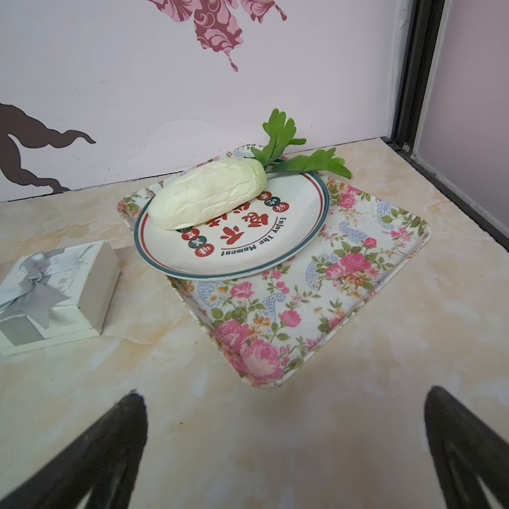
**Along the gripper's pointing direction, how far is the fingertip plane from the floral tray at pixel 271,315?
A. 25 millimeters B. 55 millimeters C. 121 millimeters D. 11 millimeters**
C.

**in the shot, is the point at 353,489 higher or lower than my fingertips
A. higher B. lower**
B.

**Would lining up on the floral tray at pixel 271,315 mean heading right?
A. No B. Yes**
A.

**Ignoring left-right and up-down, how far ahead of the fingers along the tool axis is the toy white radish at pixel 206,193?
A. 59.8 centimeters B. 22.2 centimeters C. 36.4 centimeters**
B.

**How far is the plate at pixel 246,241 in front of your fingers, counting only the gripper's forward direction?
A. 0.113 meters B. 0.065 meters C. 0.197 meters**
C.

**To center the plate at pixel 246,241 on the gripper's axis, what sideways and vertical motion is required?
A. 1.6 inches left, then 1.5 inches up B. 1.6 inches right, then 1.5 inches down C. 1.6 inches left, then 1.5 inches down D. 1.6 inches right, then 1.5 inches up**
C.

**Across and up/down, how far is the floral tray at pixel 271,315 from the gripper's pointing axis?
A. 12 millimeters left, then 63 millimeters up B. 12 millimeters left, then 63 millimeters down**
B.

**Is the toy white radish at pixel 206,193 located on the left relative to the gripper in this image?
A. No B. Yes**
B.

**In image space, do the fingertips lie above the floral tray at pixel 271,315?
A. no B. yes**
A.

